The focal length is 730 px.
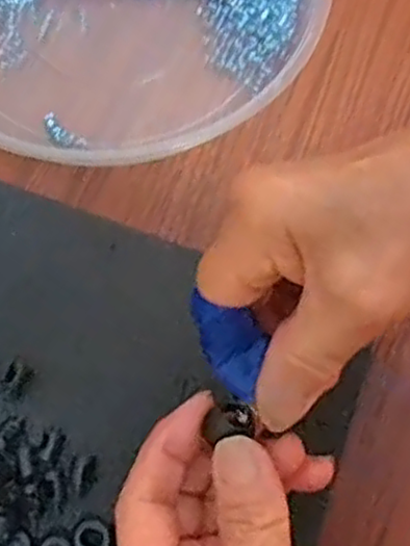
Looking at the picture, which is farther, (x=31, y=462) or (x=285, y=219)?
(x=31, y=462)

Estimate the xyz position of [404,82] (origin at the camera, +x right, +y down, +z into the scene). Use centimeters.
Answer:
(10.7, -10.2, 39.2)

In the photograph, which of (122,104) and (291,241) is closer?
(291,241)

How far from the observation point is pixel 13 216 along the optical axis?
1.151 ft

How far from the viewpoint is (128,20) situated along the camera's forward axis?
1.317 feet

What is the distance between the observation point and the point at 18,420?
31.9cm

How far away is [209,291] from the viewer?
0.24 meters

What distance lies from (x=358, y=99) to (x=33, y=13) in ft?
0.61

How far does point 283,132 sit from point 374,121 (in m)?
0.05

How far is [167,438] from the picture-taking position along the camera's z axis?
261 mm

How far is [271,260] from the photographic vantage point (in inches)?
8.86

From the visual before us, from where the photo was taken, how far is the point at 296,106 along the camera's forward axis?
387mm

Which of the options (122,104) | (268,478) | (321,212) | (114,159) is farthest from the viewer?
(122,104)

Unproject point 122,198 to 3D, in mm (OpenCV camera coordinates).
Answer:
(-42, -38, 371)

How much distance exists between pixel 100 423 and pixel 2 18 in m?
0.23

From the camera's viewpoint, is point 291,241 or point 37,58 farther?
point 37,58

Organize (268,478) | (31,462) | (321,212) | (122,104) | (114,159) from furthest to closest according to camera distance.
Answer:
(122,104)
(114,159)
(31,462)
(268,478)
(321,212)

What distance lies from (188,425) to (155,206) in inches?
5.30

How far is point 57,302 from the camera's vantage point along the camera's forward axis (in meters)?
0.34

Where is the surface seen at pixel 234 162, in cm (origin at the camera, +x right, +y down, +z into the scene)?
(1.5, -5.7, 37.6)

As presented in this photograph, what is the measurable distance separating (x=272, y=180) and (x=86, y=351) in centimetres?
14.5

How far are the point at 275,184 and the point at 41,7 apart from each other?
0.808 feet

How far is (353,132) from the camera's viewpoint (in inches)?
15.22
